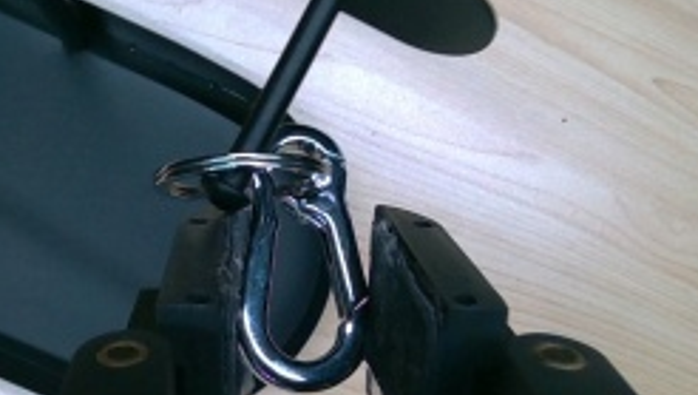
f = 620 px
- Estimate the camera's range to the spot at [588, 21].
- 329 millimetres
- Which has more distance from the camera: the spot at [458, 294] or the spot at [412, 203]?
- The spot at [412, 203]
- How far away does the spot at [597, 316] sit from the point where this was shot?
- 317 millimetres
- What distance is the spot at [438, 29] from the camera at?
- 111 millimetres
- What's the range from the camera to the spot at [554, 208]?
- 317 millimetres
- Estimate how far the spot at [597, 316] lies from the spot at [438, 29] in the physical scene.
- 247 millimetres
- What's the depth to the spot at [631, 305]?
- 322 millimetres
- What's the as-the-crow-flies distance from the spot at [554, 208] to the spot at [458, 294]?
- 253 millimetres
